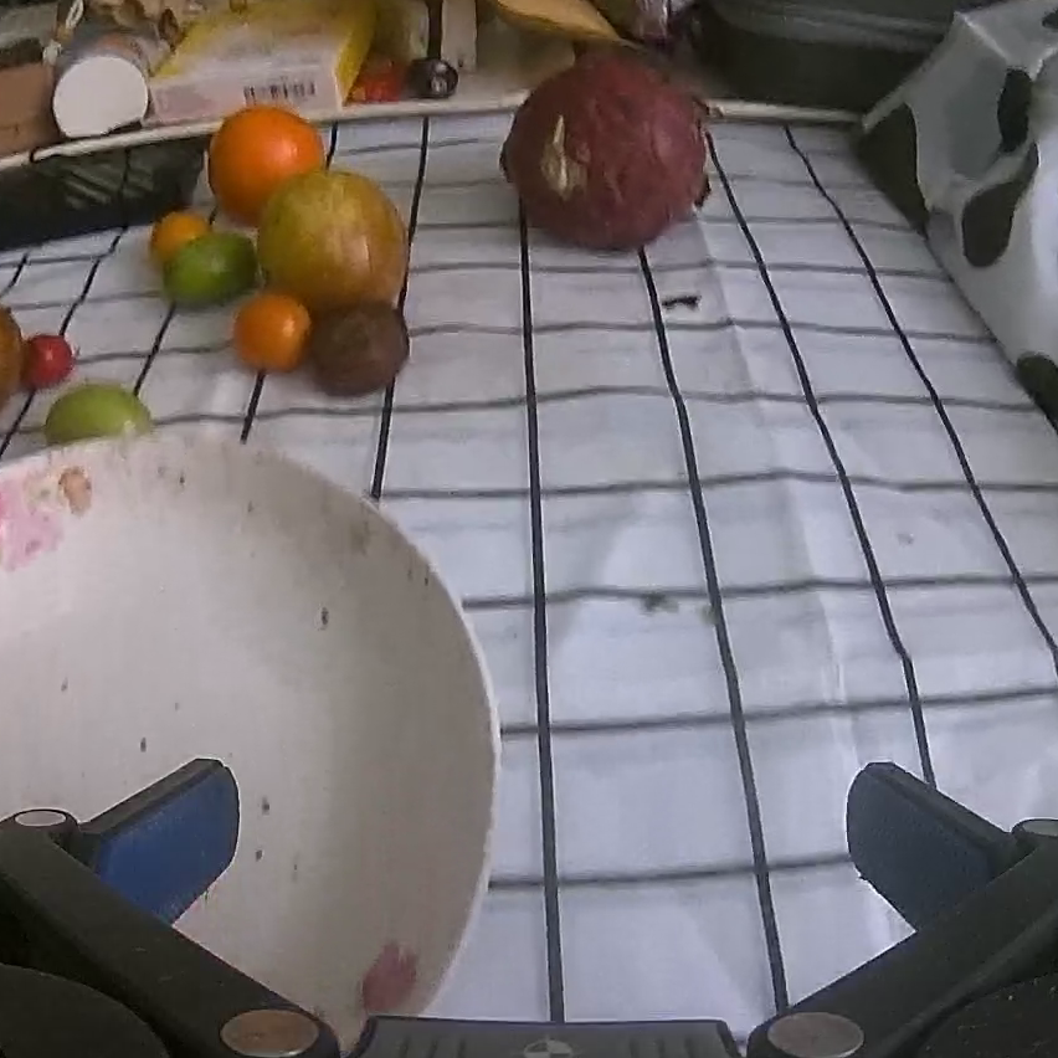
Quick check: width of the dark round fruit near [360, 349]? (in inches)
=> Looks like 1.3 inches.
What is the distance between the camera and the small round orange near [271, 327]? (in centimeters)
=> That's 30.0 centimeters.
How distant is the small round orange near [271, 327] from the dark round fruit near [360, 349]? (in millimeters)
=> Best guess: 35 millimeters.
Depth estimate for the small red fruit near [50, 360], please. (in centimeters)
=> Estimated at 30.4 centimeters.
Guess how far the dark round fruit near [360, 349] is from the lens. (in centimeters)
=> The camera is 29.3 centimeters from the dark round fruit near [360, 349].
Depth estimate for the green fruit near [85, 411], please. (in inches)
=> It's roughly 10.4 inches from the lens.
